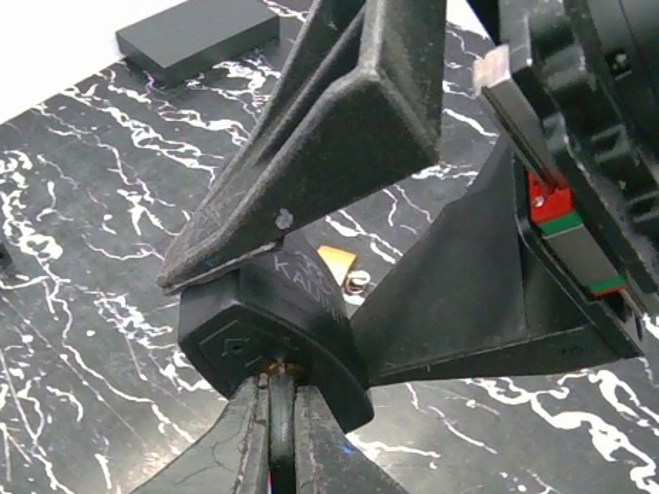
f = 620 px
Is my end effector aligned on the black padlock seen at <264, 323> inside 50 millimetres? True or false? -> True.
